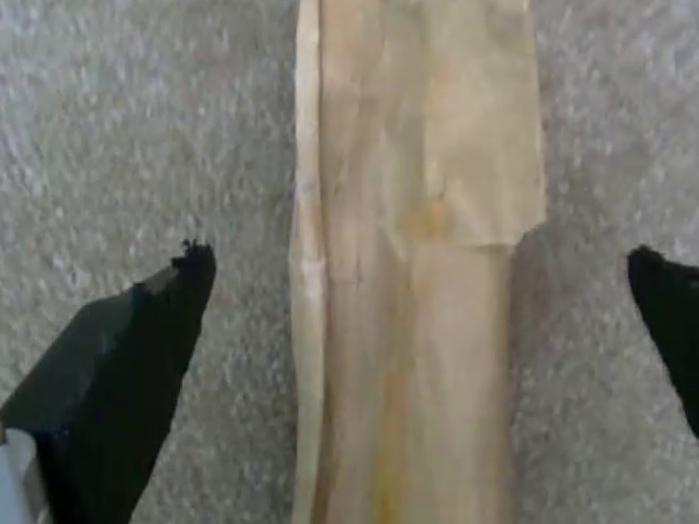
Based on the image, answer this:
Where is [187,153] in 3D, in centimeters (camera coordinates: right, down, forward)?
(-4.9, -2.5, 16.2)

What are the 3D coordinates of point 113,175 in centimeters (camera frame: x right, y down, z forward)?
(-7.1, -2.0, 16.0)

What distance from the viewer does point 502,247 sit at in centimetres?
10.8

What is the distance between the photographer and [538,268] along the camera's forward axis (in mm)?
166

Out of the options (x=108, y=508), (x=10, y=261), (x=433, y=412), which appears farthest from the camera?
(x=10, y=261)

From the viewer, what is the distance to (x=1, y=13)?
0.162 metres

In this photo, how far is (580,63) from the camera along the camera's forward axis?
17.1 cm

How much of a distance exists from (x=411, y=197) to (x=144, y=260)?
9.0cm

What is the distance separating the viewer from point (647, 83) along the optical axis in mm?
172

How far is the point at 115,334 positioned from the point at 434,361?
0.195 ft

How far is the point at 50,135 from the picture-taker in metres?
0.160

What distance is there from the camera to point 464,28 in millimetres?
110

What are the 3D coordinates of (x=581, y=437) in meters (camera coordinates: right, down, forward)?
(0.076, 0.043, 0.163)

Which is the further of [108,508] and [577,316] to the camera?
[577,316]

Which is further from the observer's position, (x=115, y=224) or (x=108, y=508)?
(x=115, y=224)

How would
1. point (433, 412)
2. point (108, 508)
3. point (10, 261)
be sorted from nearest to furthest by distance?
point (108, 508)
point (433, 412)
point (10, 261)

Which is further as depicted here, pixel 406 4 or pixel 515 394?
pixel 515 394

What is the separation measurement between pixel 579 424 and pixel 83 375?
0.145m

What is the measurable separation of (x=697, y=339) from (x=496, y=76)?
2.25 inches

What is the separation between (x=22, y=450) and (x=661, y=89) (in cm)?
19.4

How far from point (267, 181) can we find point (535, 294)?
0.090m

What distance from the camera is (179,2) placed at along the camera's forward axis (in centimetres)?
16.5

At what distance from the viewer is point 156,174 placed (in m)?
0.161
